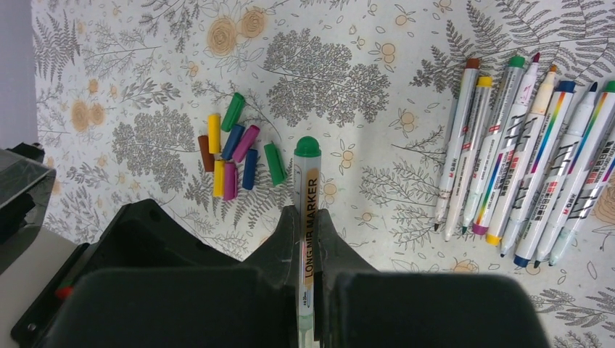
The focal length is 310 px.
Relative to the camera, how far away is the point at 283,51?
0.987 ft

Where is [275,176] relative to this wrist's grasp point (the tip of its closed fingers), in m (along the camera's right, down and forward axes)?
(-0.033, -0.019, 0.162)

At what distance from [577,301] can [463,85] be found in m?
0.178

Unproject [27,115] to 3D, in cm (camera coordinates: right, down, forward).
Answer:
(-48.1, -10.6, 52.7)

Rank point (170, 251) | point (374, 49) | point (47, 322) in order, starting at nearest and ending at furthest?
point (47, 322) < point (170, 251) < point (374, 49)

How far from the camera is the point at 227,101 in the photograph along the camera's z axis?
13.25 inches

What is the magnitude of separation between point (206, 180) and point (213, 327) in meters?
0.351

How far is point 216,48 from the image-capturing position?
335mm

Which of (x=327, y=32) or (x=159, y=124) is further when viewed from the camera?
(x=159, y=124)

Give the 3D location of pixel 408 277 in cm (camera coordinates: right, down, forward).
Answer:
(1.1, 1.1, 3.4)

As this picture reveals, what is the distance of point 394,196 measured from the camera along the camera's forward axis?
0.896ft

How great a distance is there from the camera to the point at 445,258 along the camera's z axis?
0.261 m

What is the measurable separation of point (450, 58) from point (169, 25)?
30.8 cm

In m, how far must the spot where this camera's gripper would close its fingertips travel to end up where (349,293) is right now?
0.115

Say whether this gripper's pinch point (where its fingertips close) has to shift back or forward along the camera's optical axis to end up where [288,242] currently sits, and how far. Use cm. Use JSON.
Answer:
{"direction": "back", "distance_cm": 5.0}

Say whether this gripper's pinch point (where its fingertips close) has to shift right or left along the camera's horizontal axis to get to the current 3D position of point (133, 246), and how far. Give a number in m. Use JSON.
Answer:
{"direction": "left", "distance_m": 0.094}

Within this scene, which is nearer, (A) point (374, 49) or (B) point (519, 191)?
(B) point (519, 191)

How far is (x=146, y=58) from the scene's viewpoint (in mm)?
382

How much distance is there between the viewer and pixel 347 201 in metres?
0.292

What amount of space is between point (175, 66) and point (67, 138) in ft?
0.823

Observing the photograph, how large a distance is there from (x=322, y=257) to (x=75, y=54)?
0.528m

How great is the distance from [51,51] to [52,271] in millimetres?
486

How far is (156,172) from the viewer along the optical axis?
1.304ft

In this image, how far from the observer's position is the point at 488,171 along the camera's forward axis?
233 millimetres

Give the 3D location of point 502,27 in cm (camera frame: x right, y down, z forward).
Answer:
(13.9, -10.9, 22.5)

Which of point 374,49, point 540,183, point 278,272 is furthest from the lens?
point 374,49
